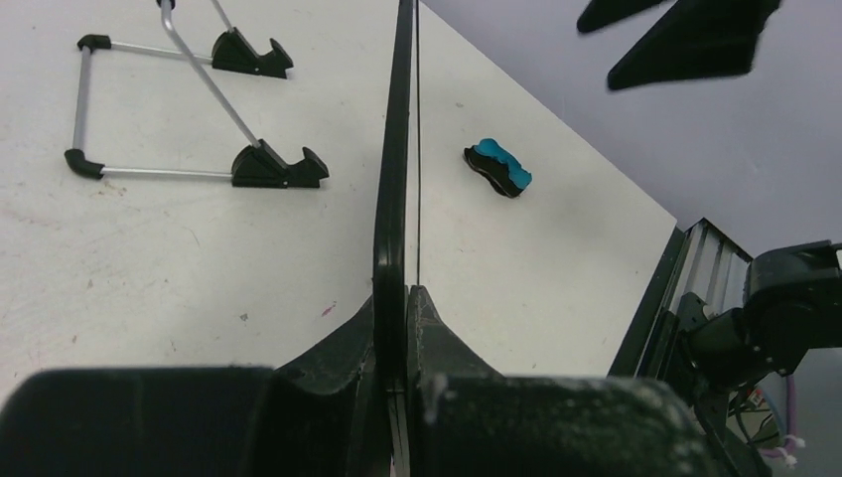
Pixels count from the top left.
The maximum extent of the blue-and-black eraser is roughly 2.8 inches.
The real width of the blue-and-black eraser is roughly 1.5 inches.
The depth of the blue-and-black eraser is 18.4 inches.
